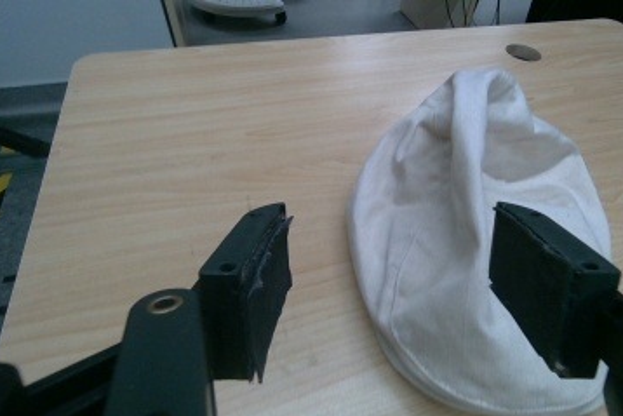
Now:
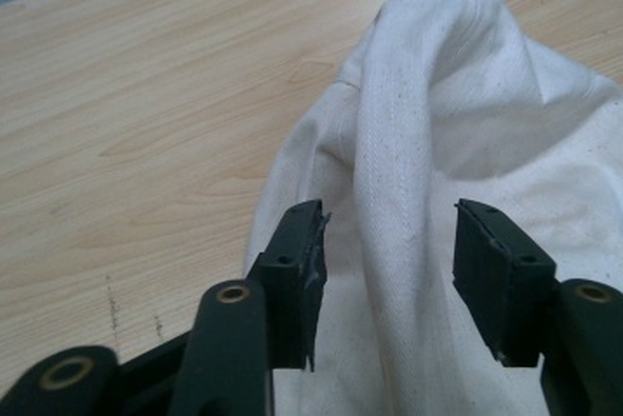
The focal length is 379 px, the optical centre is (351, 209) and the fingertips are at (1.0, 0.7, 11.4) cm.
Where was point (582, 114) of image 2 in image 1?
[555, 159]
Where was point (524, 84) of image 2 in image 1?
[526, 119]
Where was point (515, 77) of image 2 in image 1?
[522, 114]
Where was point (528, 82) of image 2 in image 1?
[528, 119]
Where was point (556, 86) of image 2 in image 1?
[541, 128]
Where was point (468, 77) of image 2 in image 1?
[498, 107]
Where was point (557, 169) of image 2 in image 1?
[541, 186]
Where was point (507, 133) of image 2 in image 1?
[511, 160]
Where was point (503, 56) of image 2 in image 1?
[516, 103]
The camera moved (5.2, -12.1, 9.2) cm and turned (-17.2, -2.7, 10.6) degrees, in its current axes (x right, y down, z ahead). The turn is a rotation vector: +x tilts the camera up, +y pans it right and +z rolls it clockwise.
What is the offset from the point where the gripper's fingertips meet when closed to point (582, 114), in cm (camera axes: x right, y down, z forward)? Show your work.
In image 1: (555, 159)
Lens distortion: small
Without the rotation = (555, 159) rotated by (17.2, 2.7, -10.6) degrees = (577, -14)
Shift in y = -14 - 114 = -128 px
Pixels from centre = -14 - 209 = -223 px
Depth = (focal length · move down - pixels from centre · move ahead) / shift = (379 · (-12.1) - (-223) · 9.2) / (-128) = (-4585.9 - (-2051.6)) / (-128) = -2534.3 / (-128) = 19.8 cm
Right of the camera = (x - centre x) · depth / focal length = (582 - 351) · 19.8 / 379 = 12.1 cm
Down from the camera = (y - centre y) · depth / focal length = (114 - 209) · 19.8 / 379 = -5.0 cm
From the fingertips = (right, down, depth) - fingertips = (12.1, -5.0, 19.8) - (1.0, 0.7, 11.4) = (11.1, -5.7, 8.4) cm
Is that point where the fingertips would close? no
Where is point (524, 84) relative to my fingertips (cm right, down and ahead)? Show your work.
In image 1: (526, 119)
Lens distortion: small
Without the rotation = (526, 119) rotated by (17.2, 2.7, -10.6) degrees = (541, -59)
Shift in y = -59 - 84 = -143 px
Pixels from centre = -59 - 209 = -268 px
Depth = (focal length · move down - pixels from centre · move ahead) / shift = (379 · (-12.1) - (-268) · 9.2) / (-143) = (-4585.9 - (-2465.6)) / (-143) = -2120.3 / (-143) = 14.8 cm
Right of the camera = (x - centre x) · depth / focal length = (524 - 351) · 14.8 / 379 = 6.8 cm
Down from the camera = (y - centre y) · depth / focal length = (84 - 209) · 14.8 / 379 = -4.9 cm
From the fingertips = (right, down, depth) - fingertips = (6.8, -4.9, 14.8) - (1.0, 0.7, 11.4) = (5.8, -5.6, 3.4) cm
Is that point where the fingertips would close? no
